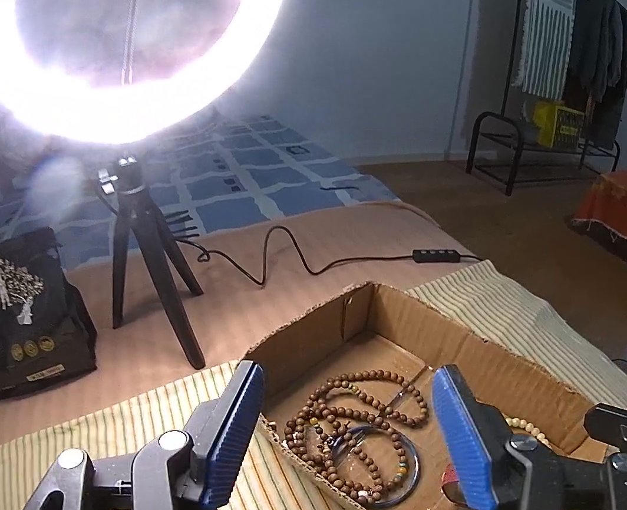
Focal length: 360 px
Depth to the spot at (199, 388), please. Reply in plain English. Relative to the camera, the spot at (199, 388) sits at a depth of 30.2 centimetres.
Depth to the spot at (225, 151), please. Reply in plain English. Relative to the camera, the spot at (225, 151) sits at a depth of 97.3 centimetres.
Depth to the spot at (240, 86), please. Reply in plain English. Relative to the camera, the spot at (240, 86) sits at a depth of 143.7 centimetres.
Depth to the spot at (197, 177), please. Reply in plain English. Relative to the camera, the spot at (197, 177) sits at a depth of 80.1 centimetres.
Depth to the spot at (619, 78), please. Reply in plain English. Relative to the camera, the spot at (619, 78) sits at a depth of 141.9 centimetres.
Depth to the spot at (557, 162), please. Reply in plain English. Relative to the camera, the spot at (557, 162) sits at a depth of 226.3 centimetres.
